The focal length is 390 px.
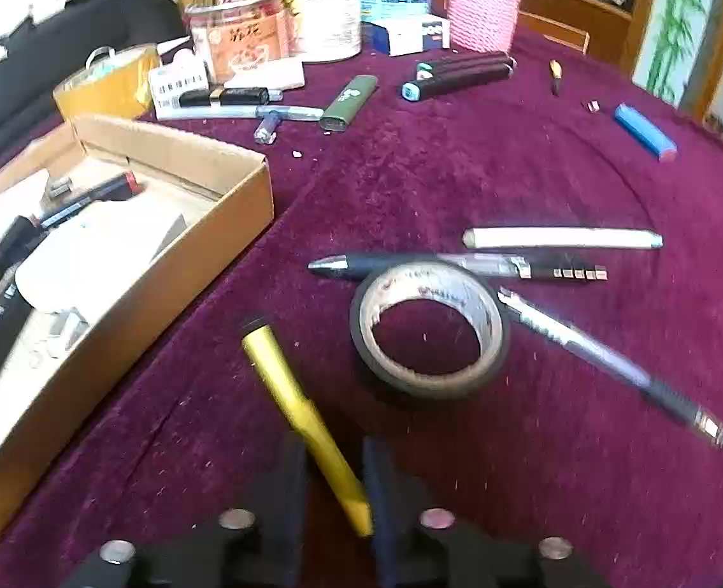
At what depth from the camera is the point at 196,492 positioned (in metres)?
0.110

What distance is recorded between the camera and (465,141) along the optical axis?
24.1cm

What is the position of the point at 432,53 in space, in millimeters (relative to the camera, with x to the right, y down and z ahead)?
(79, -258, 356)

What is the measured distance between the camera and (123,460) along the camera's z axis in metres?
0.113

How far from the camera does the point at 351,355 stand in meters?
0.144

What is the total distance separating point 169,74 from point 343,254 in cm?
23.4

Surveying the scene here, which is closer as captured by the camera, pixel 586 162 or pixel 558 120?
pixel 586 162

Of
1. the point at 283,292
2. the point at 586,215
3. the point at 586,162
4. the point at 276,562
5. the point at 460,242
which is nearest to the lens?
the point at 276,562

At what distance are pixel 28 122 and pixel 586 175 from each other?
4.139 feet

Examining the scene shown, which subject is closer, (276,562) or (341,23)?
(276,562)

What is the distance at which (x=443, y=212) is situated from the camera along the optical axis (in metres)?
0.195

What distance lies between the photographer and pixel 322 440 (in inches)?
4.63

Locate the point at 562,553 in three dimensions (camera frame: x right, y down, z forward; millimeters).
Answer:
(43, 51, 60)

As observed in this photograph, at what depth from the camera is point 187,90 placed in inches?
10.61

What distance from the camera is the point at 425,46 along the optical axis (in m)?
0.351

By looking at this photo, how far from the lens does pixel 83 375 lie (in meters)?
0.108

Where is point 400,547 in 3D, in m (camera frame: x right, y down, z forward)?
(0.009, 0.052, 0.069)

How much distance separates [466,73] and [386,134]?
13.6 centimetres

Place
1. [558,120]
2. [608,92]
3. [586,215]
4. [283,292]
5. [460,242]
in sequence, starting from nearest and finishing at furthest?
1. [283,292]
2. [460,242]
3. [586,215]
4. [558,120]
5. [608,92]

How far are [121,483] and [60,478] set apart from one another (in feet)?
0.099

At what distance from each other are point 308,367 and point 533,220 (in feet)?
0.469

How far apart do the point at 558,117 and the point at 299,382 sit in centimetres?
31.3

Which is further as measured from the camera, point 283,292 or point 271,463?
point 283,292
